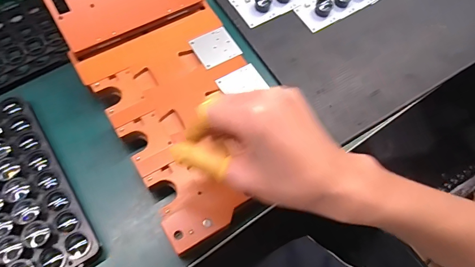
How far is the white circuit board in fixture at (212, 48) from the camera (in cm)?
42.3
